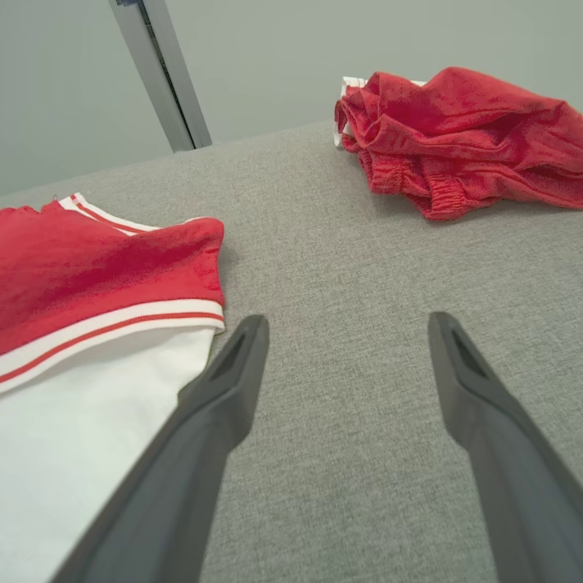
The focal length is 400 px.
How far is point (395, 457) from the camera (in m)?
0.158
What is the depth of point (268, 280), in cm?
23.0
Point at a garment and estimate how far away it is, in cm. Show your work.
Location: (463, 142)
Endpoints: (479, 73), (488, 205)
Size in pixels = √((488 - 479)² + (205 - 73)²) = 132 px
Real size ≈ 7.4 cm
Distance = focal length × real size / size in pixels = 400 × 7.4 / 132 = 22.4 cm
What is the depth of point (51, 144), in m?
0.681
